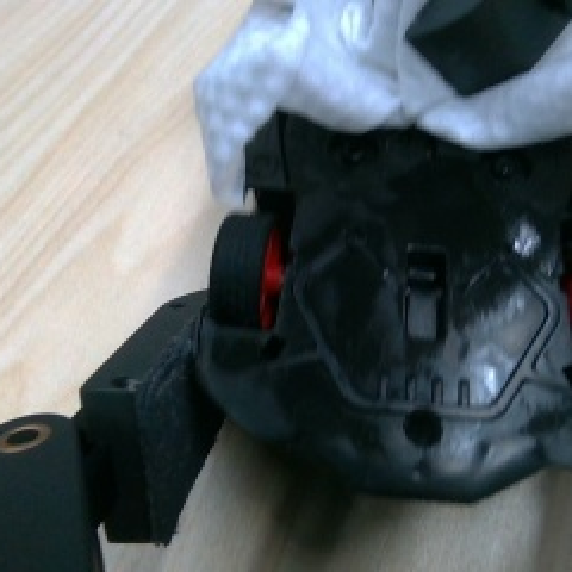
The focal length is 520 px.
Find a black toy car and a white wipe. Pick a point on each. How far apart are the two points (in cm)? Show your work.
Black toy car: at (418, 351), depth ≈ 7.0 cm
White wipe: at (320, 60), depth ≈ 7.2 cm
Difference across the image ≈ 4.2 cm
Depth difference = 7.2 − 7.0 = 0.2 cm
Straight-line distance = √(difference across the image² + depth difference²) = √(4.2² + 0.2²) = 4.2 cm
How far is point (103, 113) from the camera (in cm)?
15.0
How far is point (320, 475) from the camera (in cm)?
10.0
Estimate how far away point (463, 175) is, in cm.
8.0
